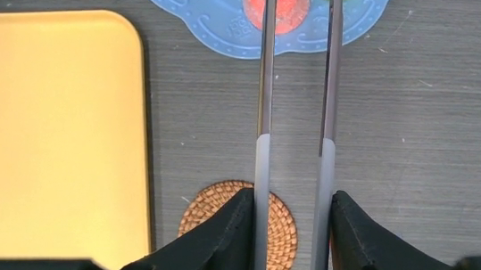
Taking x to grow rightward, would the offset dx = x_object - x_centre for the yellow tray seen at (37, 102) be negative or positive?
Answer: negative
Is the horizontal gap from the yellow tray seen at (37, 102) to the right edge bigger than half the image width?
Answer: yes
